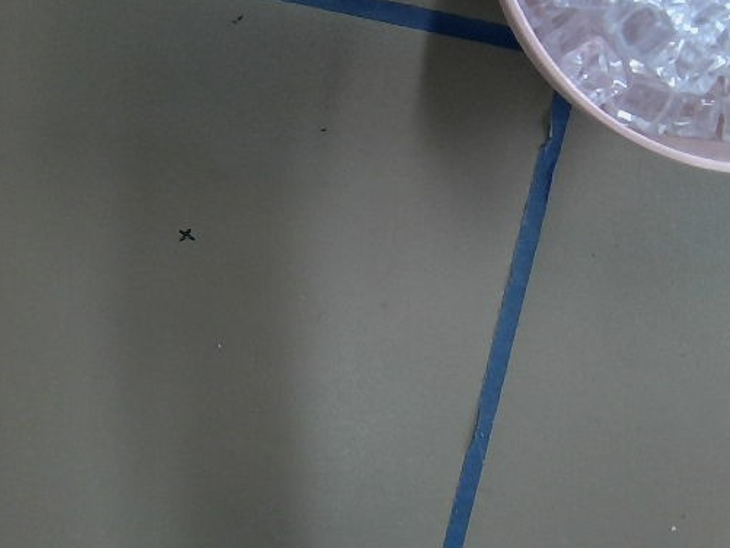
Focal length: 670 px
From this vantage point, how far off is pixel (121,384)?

About 35.2 centimetres.

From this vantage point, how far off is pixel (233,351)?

About 34.9 centimetres.

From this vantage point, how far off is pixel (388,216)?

About 33.5 centimetres.

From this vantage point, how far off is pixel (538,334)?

About 34.6 centimetres.

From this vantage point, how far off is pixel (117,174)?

About 33.2 centimetres.

